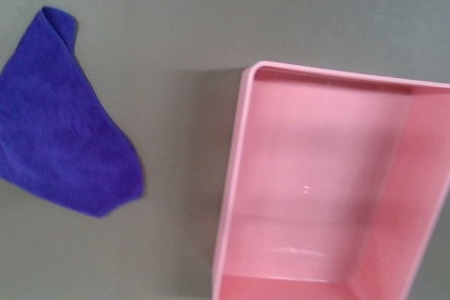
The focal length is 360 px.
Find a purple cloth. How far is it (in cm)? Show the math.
Pixel: (62, 138)
Opposite edges: (15, 50), (91, 214)
Size in pixels = √((91 - 15)² + (214 - 50)²) = 181 px
Real size ≈ 22.5 cm
Depth = focal length · real size / size in pixels = 360 · 22.5 / 181 = 44.8 cm
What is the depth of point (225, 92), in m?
0.441
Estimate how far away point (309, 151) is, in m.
0.468
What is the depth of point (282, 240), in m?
0.516
